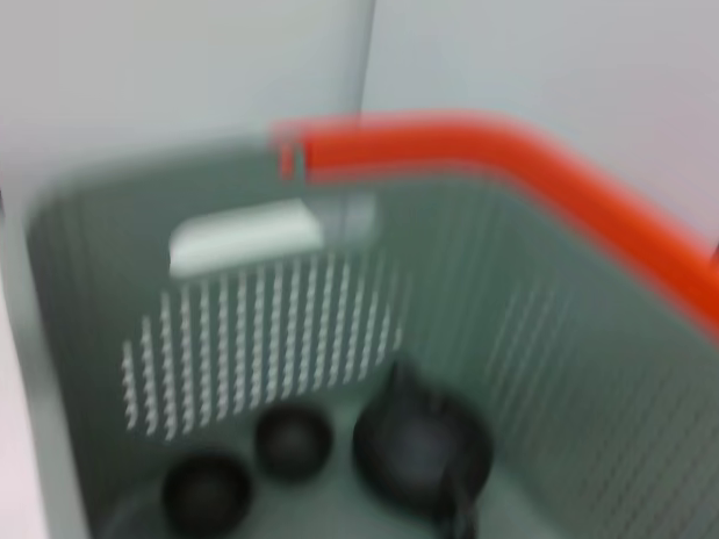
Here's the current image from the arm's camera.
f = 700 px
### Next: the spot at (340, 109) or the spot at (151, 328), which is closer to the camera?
Closer: the spot at (151, 328)

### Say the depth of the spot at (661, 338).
It's 32.6 centimeters away.

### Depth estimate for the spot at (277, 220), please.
About 62.6 centimeters.

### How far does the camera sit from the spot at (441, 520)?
About 40.0 centimeters from the camera.

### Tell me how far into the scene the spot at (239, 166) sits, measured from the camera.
It's roughly 32.8 centimeters from the lens.

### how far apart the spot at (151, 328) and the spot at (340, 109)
I'd say 42.8 centimeters.

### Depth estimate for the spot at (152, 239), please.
Somewhere near 32.1 centimeters.

